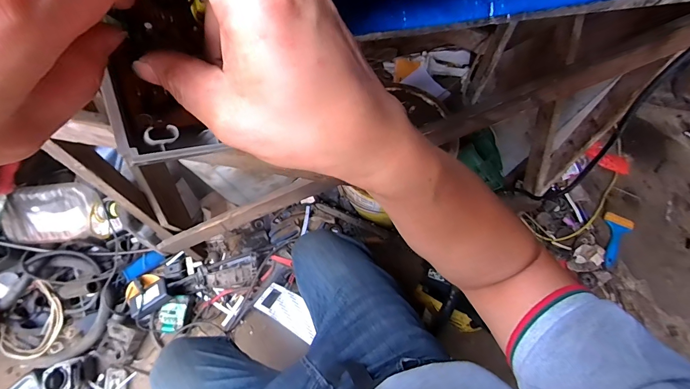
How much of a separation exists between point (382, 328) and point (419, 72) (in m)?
0.844

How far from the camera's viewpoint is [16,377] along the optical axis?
87.6 cm

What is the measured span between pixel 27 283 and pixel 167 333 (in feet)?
1.145

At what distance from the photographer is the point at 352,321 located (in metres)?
0.624

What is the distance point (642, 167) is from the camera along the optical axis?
3.307 feet

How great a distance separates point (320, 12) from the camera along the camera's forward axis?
0.135 meters

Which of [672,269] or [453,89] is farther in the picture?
[453,89]

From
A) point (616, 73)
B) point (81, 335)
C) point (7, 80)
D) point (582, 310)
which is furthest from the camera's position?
point (81, 335)

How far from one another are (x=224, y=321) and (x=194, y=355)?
0.304 meters

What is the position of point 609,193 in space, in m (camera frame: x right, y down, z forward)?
(0.735, -0.002, 0.971)

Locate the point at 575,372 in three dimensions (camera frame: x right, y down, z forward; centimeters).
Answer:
(15.7, 12.1, 23.8)

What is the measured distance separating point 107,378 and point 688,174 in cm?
166.0

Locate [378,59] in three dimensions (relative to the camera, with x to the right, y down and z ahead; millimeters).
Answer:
(115, -469, 1216)

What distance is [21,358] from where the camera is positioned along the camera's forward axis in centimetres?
87.2

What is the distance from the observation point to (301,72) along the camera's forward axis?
0.430 ft

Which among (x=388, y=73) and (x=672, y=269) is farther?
(x=388, y=73)

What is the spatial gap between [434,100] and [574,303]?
640 millimetres

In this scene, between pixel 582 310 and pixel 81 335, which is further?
pixel 81 335

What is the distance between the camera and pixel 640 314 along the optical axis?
0.885 metres

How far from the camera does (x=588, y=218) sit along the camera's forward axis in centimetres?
98.8

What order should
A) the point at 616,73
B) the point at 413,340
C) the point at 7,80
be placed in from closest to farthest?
the point at 7,80, the point at 616,73, the point at 413,340

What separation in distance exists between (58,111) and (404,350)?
59.1cm

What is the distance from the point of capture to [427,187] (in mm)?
196
